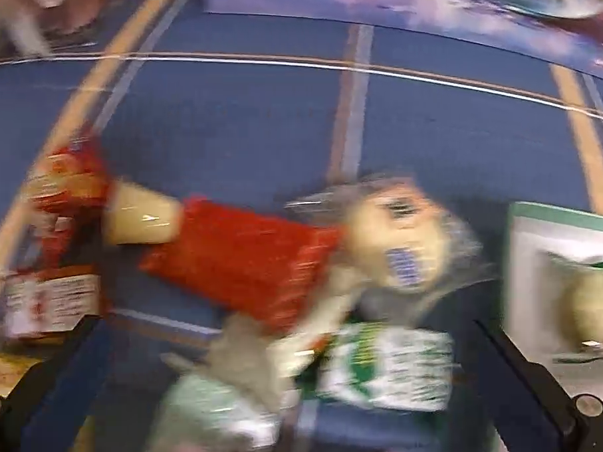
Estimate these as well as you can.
(1) Seen from the camera, is the motion left or right when the hand shifts sideways from where the pale green crumpled wrapper is to where the green-and-white packet at pixel <387, 367> is?
Solution: right
(2) If objects were handed over in order from the top of the image to the bottom, which of the red ribbed packet at pixel <244, 264> or the green-and-white packet at pixel <387, 367> would be handed over first?
Solution: the red ribbed packet
(3) To move the green-and-white packet at pixel <387, 367> onto the spot of the red ribbed packet at pixel <244, 264> by the shortest path, which way does it go in the image, left or right?
Solution: left
